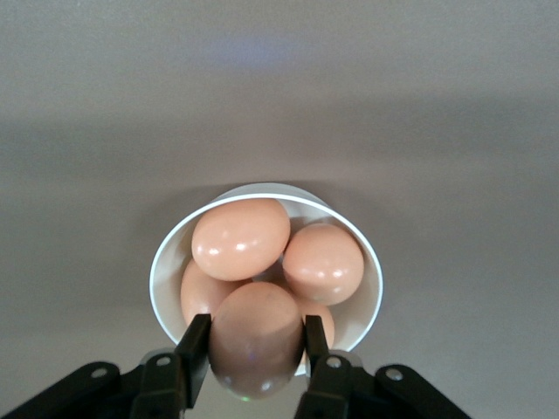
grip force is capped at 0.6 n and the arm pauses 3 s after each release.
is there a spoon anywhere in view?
no, there's no spoon
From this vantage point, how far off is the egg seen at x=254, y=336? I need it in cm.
about 13.3 centimetres
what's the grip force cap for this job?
0.6 n
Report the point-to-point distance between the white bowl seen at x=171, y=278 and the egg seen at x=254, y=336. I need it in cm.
about 7.4 centimetres
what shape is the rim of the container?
round
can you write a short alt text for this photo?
a black robot gripper holds a brown egg over a white bowl with more eggs in it.
